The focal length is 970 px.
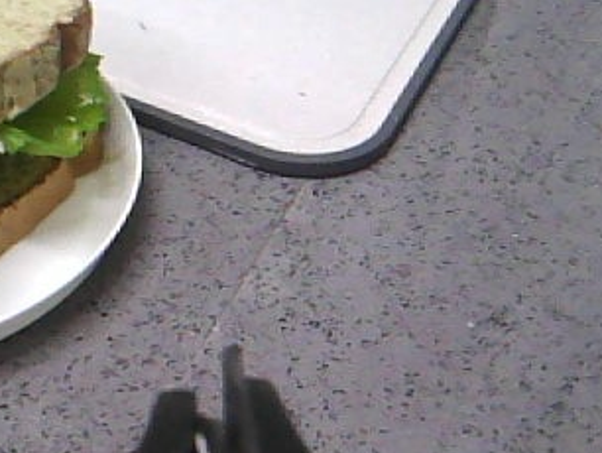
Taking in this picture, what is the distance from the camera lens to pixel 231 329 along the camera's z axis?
0.320 meters

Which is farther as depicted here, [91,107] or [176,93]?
[176,93]

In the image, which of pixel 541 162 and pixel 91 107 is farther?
pixel 541 162

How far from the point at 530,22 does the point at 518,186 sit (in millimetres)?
129

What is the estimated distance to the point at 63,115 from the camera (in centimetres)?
32.3

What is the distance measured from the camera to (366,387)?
0.313 m

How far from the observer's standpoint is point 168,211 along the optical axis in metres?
0.355

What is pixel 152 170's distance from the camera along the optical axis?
37.0 centimetres

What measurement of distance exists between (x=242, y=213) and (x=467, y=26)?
18.4 cm

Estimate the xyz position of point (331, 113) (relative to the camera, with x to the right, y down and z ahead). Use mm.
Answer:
(13, -47, 403)

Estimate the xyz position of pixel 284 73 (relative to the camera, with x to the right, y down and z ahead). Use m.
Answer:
(-0.007, -0.066, 0.419)

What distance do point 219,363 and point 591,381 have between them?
4.79 inches

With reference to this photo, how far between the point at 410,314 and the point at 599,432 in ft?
0.223

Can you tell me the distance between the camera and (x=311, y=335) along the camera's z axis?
0.324m

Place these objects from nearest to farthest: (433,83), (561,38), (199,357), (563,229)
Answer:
(199,357) < (563,229) < (433,83) < (561,38)

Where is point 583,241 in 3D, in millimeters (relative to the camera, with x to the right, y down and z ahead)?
(105, 5, 379)

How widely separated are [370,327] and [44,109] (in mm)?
133

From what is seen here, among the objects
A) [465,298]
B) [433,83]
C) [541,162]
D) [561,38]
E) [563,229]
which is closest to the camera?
[465,298]

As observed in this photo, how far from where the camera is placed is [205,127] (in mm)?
384

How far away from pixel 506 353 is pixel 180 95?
0.164 metres

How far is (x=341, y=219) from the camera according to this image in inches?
14.46

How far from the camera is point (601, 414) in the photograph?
1.054 feet

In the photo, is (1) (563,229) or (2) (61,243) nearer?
(2) (61,243)
